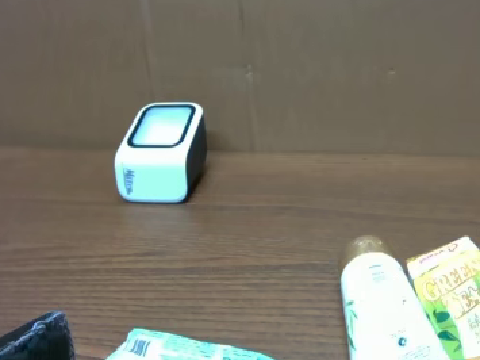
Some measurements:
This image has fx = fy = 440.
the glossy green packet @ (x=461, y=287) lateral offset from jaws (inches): right 4.8
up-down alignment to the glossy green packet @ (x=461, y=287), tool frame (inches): down 4.8
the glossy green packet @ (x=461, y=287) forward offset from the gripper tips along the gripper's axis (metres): 0.169
